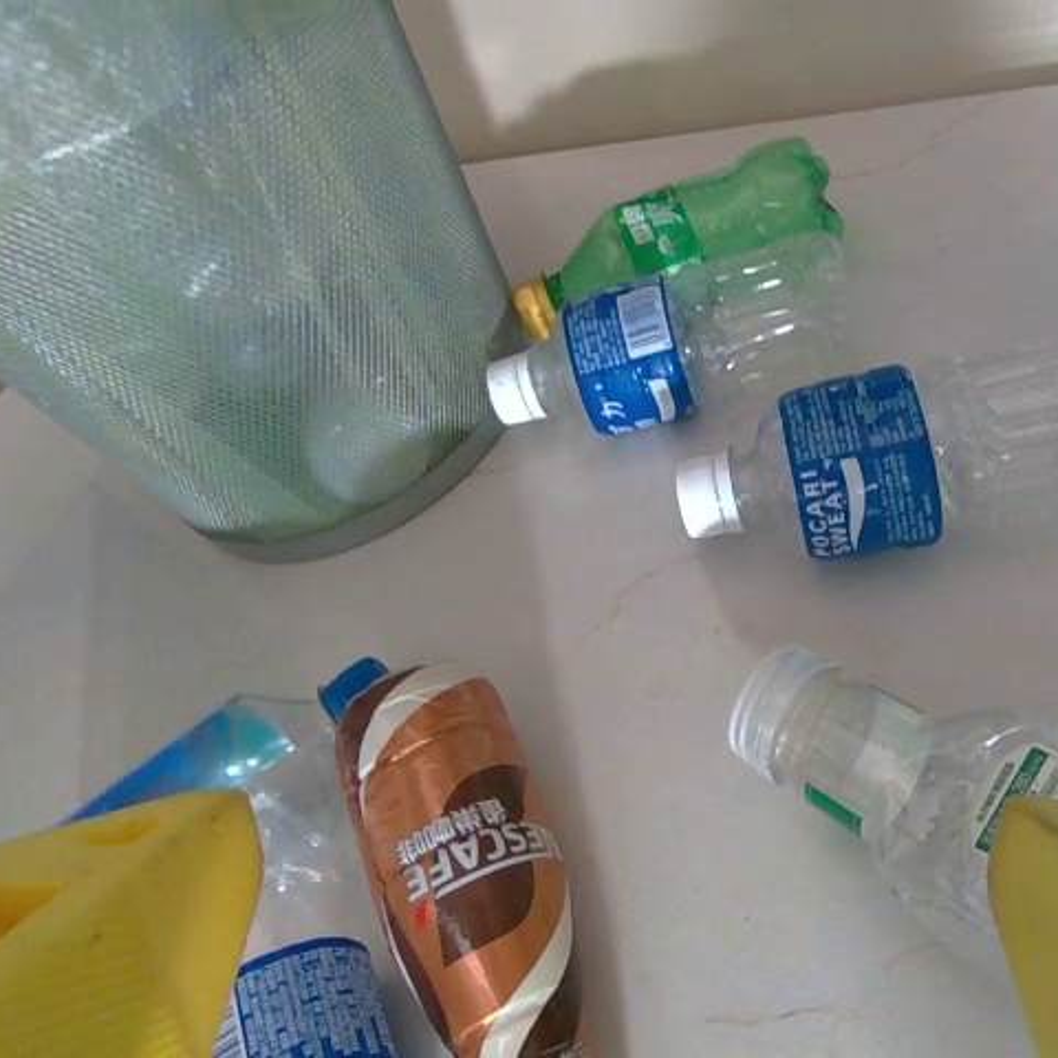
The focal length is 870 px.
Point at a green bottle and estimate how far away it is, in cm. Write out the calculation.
Position in the image: (717, 210)
Edge pixels: (577, 247), (828, 181)
Size in pixels = sqrt((828 - 577)^2 + (247 - 181)^2) = 260 px
Physical size ≈ 12.2 cm
Distance from the camera = focal length * physical size / size in pixels = 870 * 12.2 / 260 = 40.8 cm
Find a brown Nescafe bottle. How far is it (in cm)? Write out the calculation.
Position in the image: (461, 849)
Edge pixels: (372, 888), (554, 836)
Size in pixels = sqrt((554 - 372)^2 + (888 - 836)^2) = 189 px
Physical size ≈ 5.5 cm
Distance from the camera = focal length * physical size / size in pixels = 870 * 5.5 / 189 = 25.3 cm
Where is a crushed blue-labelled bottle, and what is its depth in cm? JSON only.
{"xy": [276, 929], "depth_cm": 30.9}
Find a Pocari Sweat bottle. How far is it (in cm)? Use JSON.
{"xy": [902, 452], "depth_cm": 28.1}
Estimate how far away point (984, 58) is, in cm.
49.4
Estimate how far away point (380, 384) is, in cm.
36.5
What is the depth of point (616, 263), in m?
0.408
